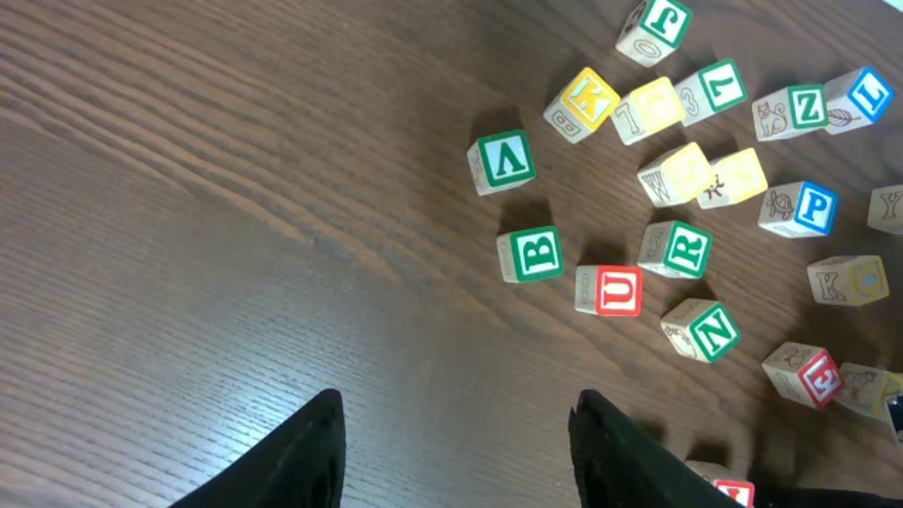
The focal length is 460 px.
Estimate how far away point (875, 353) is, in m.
0.347
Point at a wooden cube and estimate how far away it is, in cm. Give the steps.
Location: (800, 369)
Endpoints: (778, 391), (830, 357)
Span in the image = sqrt((830 - 778)^2 + (391 - 357)^2) = 62 px
Real span: about 4.0 cm
Depth = focal length * real span / span in the image = 460 * 4.0 / 62 = 29.7 cm
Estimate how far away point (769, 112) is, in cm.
32.2
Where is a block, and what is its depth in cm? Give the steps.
Location: (587, 99)
Endpoints: (563, 89), (600, 124)
Span in the image = sqrt((600 - 563)^2 + (124 - 89)^2) = 51 px
Real span: about 3.1 cm
Depth = focal length * real span / span in the image = 460 * 3.1 / 51 = 28.0 cm
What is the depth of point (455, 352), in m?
0.292
